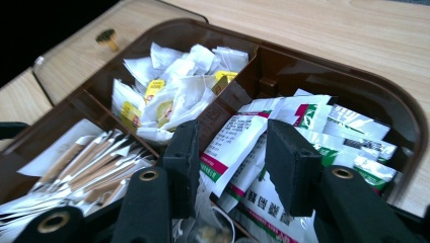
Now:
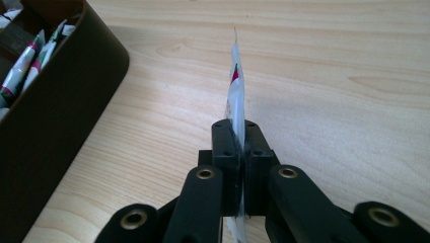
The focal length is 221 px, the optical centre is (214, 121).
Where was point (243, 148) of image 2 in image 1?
on the gripper
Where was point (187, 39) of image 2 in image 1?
out of view
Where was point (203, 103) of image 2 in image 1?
out of view
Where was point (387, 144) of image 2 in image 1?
out of view
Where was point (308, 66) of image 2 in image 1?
out of view
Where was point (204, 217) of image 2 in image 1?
on the gripper
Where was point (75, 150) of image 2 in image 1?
out of view
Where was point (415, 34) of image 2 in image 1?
out of view
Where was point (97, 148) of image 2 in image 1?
out of view
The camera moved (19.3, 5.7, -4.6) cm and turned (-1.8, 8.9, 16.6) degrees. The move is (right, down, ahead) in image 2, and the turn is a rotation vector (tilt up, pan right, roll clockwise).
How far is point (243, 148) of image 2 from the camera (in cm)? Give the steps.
Match in image 1: it moves with the camera, so can't triangulate
Depth ≈ 8.4 cm
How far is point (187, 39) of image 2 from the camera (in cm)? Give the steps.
Match in image 1: out of view, so can't triangulate
Depth ≈ 22.5 cm
